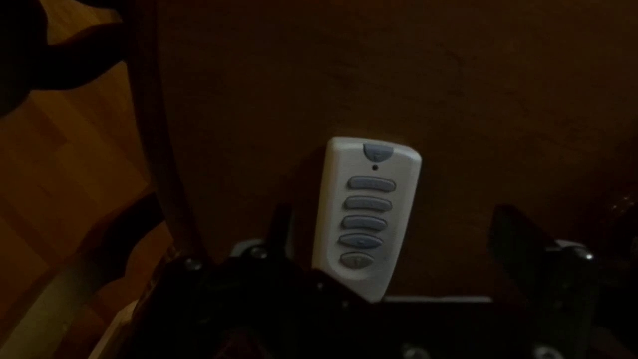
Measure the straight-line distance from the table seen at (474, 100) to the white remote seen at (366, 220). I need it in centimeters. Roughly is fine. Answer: Just about 9 cm.
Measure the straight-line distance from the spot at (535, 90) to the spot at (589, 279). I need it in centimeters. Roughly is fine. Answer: Just about 13 cm.
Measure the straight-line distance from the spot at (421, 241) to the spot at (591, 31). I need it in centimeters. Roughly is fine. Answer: Just about 15 cm.
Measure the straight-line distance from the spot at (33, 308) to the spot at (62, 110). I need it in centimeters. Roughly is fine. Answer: Just about 90 cm.
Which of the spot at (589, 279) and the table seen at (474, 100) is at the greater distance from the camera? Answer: Looks like the table seen at (474, 100).
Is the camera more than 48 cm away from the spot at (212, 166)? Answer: No
